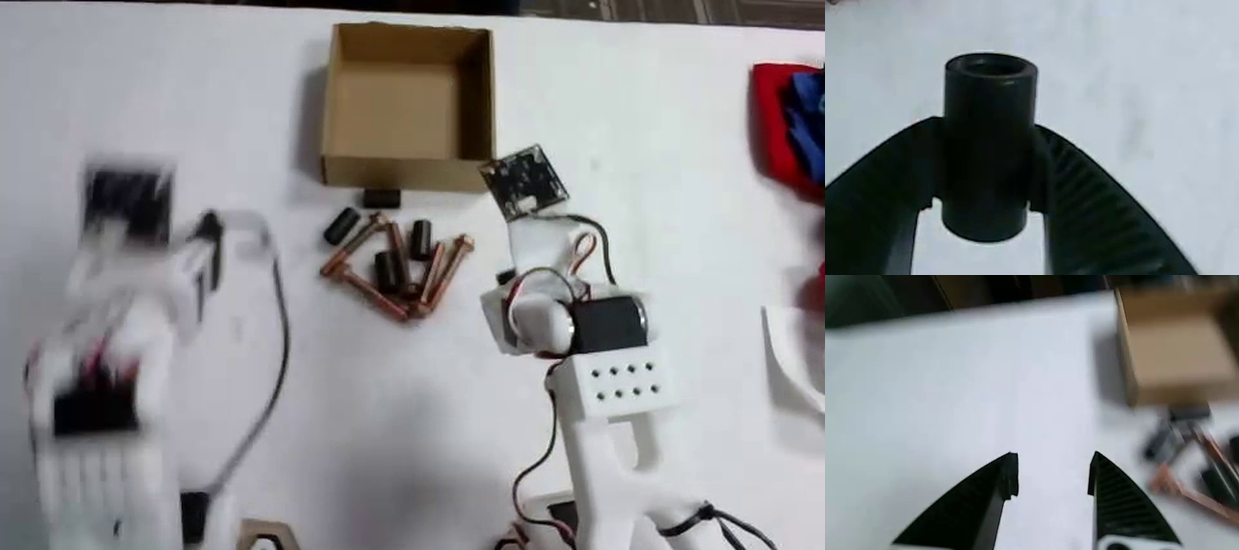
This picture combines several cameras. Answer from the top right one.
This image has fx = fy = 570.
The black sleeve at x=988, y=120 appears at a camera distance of 0.12 meters.
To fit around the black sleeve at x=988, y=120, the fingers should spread 0.02 meters.
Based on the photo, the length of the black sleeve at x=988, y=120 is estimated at 0.04 meters.
